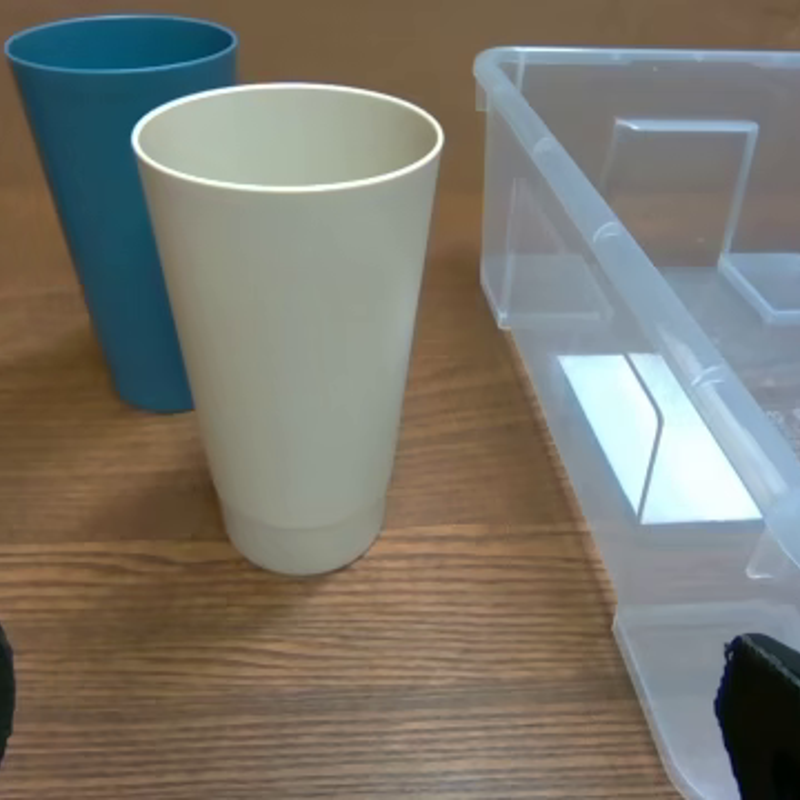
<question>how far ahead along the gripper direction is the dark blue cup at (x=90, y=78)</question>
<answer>about 0.208 metres</answer>
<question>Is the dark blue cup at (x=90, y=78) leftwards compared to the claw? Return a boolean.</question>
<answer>true</answer>
